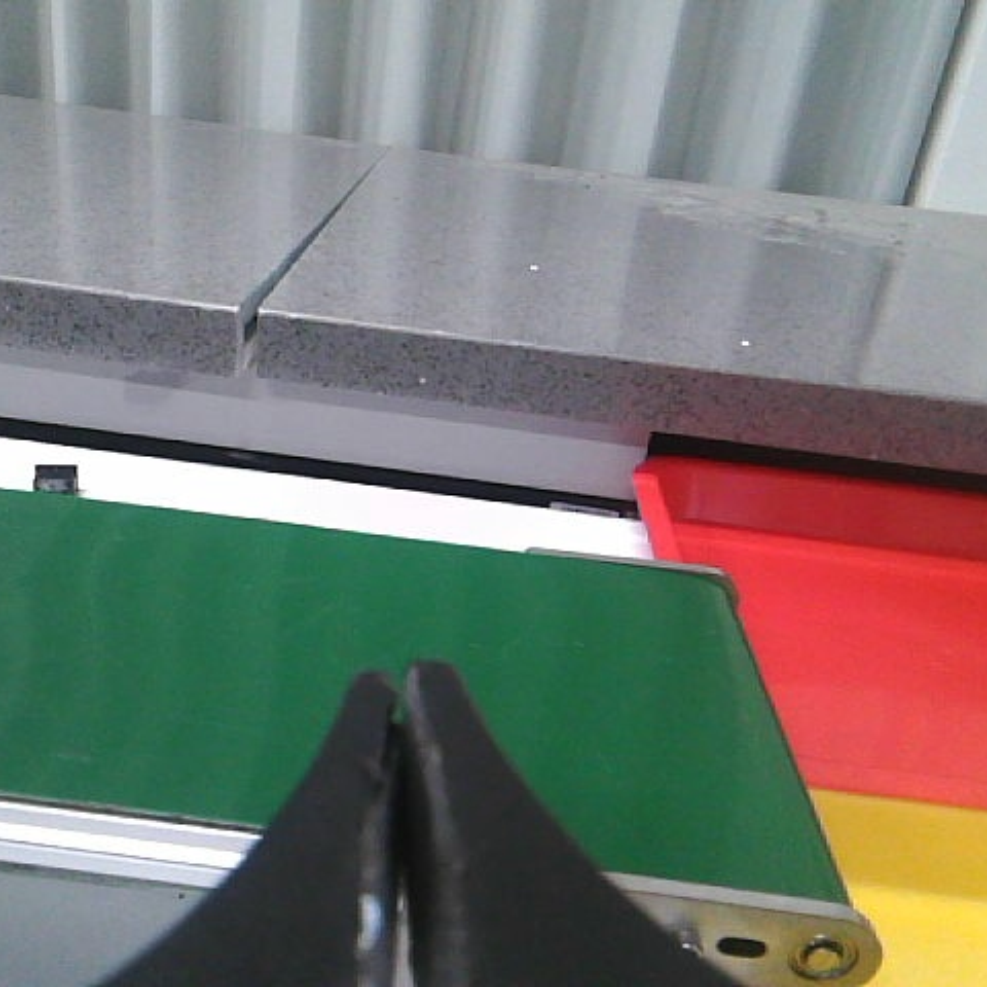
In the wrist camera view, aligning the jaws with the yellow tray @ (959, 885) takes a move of 7 inches right and 7 inches down.
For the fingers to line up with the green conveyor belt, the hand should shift 4 inches left.
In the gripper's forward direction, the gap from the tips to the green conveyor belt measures 7 inches.
